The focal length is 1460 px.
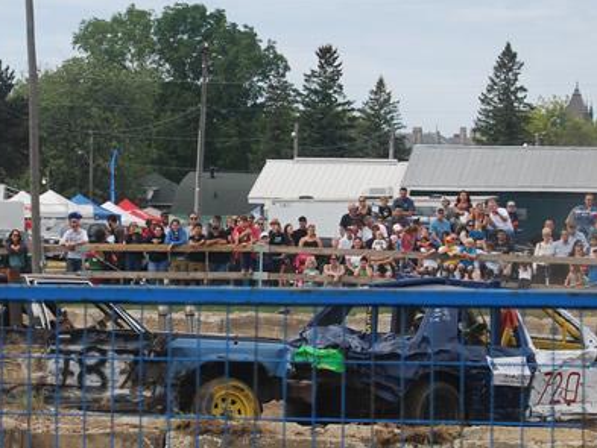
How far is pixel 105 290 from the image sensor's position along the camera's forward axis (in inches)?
223

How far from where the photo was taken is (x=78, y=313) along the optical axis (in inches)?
314

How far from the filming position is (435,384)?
6.01m

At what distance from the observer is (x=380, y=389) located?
21.4 ft

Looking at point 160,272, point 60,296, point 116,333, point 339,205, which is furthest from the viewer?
point 339,205

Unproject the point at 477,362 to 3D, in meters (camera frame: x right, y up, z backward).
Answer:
(0.77, -0.59, -6.31)

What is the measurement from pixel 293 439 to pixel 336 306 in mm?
756

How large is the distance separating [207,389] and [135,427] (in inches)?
15.2

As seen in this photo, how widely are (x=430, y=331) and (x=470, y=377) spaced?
11.6 inches

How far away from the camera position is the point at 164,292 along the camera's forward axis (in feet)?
18.4

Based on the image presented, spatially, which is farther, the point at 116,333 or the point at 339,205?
the point at 339,205

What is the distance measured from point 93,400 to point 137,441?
10.5 inches

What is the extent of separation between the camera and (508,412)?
646 cm

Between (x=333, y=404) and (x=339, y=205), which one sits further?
(x=339, y=205)

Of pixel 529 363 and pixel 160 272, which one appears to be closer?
pixel 529 363

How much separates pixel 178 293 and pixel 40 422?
1.15 metres

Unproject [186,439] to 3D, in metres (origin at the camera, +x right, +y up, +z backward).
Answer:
(-0.48, -0.92, -6.20)

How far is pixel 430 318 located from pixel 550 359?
0.58m

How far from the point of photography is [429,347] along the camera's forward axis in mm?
6195

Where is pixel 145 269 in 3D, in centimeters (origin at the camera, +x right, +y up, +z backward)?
(-268, -80, -2546)

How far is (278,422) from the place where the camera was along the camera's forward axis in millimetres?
6030

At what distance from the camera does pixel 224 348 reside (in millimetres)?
6561

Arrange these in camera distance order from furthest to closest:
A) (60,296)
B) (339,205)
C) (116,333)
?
1. (339,205)
2. (116,333)
3. (60,296)
